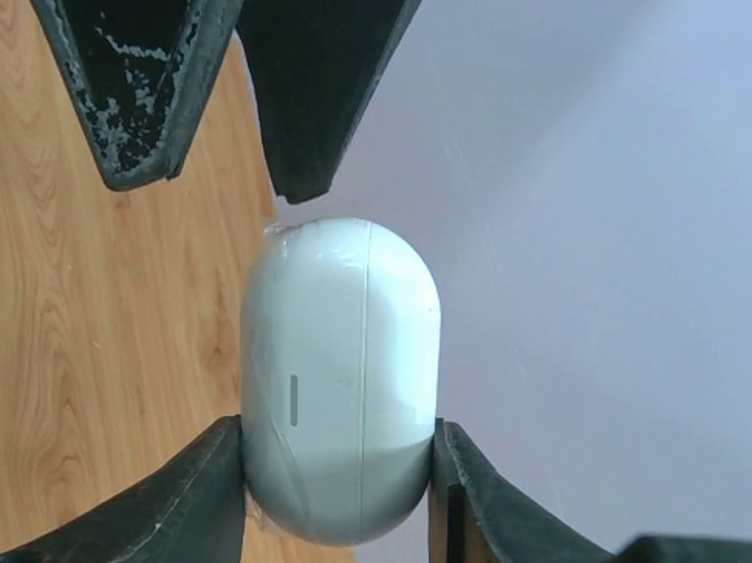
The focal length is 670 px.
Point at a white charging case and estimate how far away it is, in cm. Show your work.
Position in the image: (339, 305)
Edges: (341, 218), (341, 545)
Apparent size = 545 - 218 = 327 px
Actual size ~ 6.3 cm
Distance = focal length * actual size / apparent size = 670 * 6.3 / 327 = 12.9 cm
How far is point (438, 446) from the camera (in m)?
0.12
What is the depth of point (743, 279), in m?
0.56
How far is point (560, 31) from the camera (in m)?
0.65
